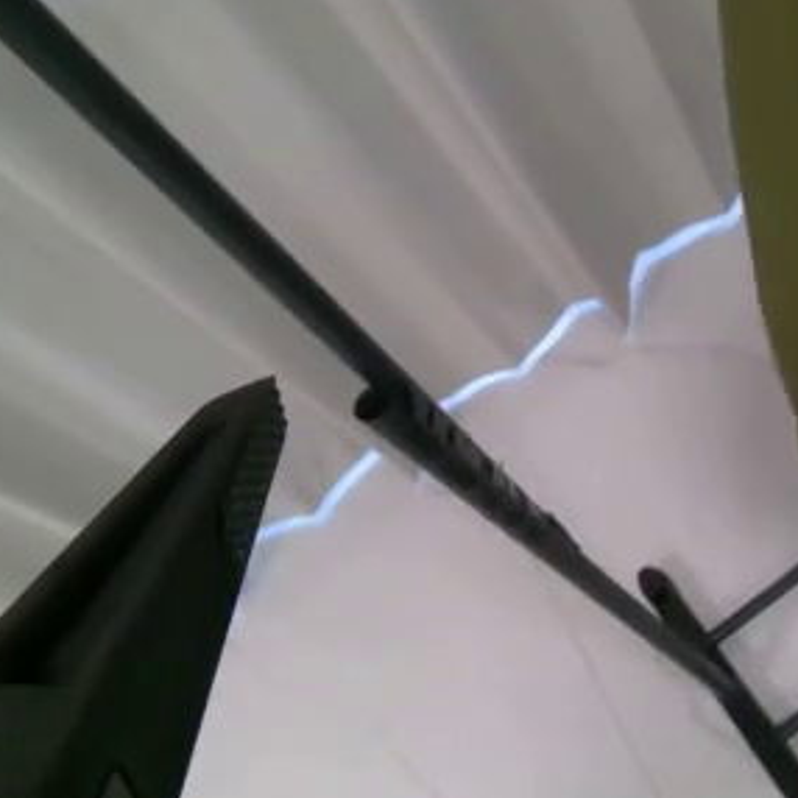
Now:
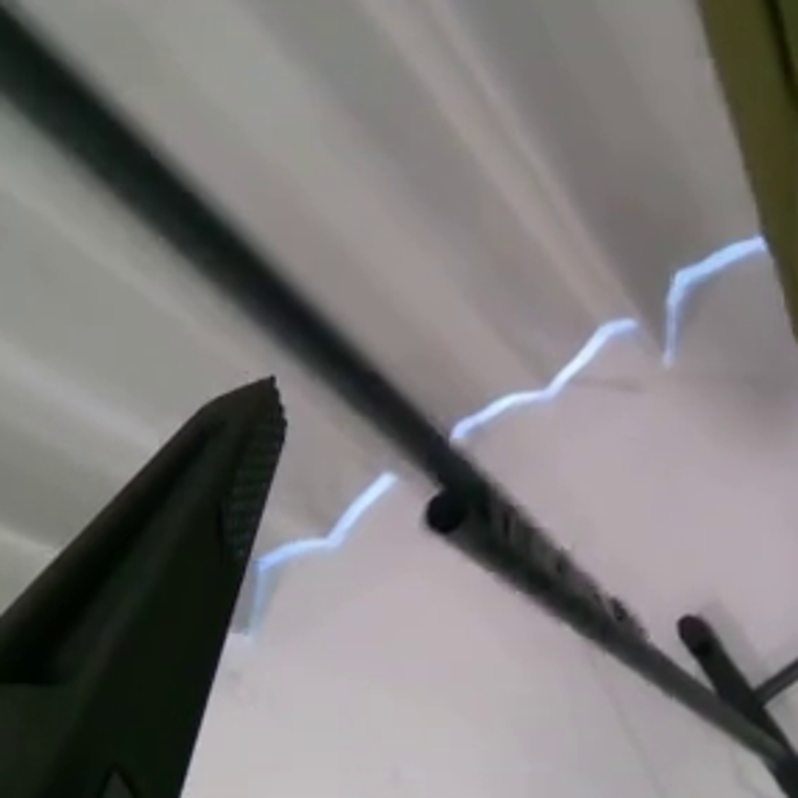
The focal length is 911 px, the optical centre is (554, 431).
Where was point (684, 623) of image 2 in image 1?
[644, 574]
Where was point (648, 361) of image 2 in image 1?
[613, 338]
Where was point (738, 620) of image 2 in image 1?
[694, 570]
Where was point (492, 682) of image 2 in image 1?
[470, 639]
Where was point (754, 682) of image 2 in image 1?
[708, 625]
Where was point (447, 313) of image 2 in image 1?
[422, 296]
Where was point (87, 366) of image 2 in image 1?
[86, 346]
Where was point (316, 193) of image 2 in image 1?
[294, 181]
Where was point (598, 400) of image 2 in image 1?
[568, 377]
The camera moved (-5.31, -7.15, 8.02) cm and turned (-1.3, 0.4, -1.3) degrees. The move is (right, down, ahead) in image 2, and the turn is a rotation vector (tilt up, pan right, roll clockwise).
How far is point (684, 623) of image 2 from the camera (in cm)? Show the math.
Match in image 1: (644, 574)
Lens distortion: small
With the camera's turn undone = (644, 574) rotated by (1.3, -0.4, 1.3) degrees = (634, 555)
Shift in y = 555 - 623 = -68 px
Pixels from centre = 555 - 431 = 124 px
Depth = (focal length × move down - pixels from centre × move ahead) / shift = (911 × (-7.15) - 124 × 8.02) / (-68) = (-6513.65 - 994.48) / (-68) = -7508.13 / (-68) = 110.4 cm
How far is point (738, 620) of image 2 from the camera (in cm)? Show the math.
Match in image 1: (694, 570)
Lens distortion: small
With the camera's turn undone = (694, 570) rotated by (1.3, -0.4, 1.3) degrees = (684, 552)
Shift in y = 552 - 620 = -68 px
Pixels from centre = 552 - 431 = 121 px
Depth = (focal length × move down - pixels from centre × move ahead) / shift = (911 × (-7.15) - 121 × 8.02) / (-68) = (-6513.65 - 970.42) / (-68) = -7484.07 / (-68) = 110.1 cm
